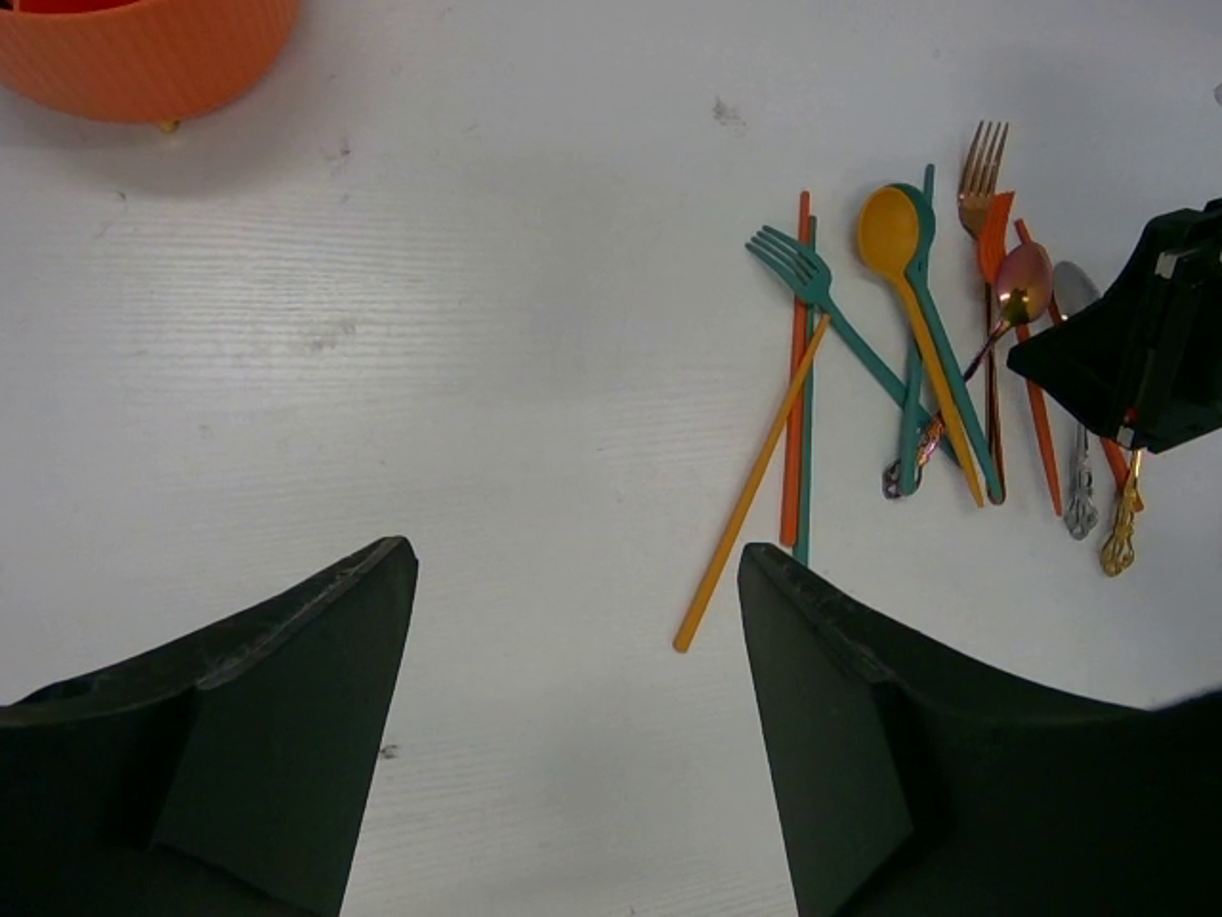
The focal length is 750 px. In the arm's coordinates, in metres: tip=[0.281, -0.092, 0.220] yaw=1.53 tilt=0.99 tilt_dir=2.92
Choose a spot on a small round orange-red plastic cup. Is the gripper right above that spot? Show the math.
Small round orange-red plastic cup: pixel (138, 62)
Going straight down, the gripper lands at: (473, 542)
Gap right in the image: about -0.129 m
Gap up in the image: about 0.170 m
Image right, in the arm's axes = (cos(yaw), sin(yaw)) = (cos(1.53), sin(1.53)) = (0.041, 0.999)
Image up, in the arm's axes = (-sin(yaw), cos(yaw)) = (-0.999, 0.041)
Move = gap right * image right + gap up * image up = -0.129 * (0.041, 0.999) + 0.170 * (-0.999, 0.041) = (-0.175, -0.122) m
New position = tip + move = (0.281, -0.092) + (-0.175, -0.122) = (0.106, -0.214) m
Length of the move = sqrt((-0.175)^2 + (-0.122)^2) = 0.213 m
Lined up (within 0.02 m)? 0.213 >= 0.02, so no
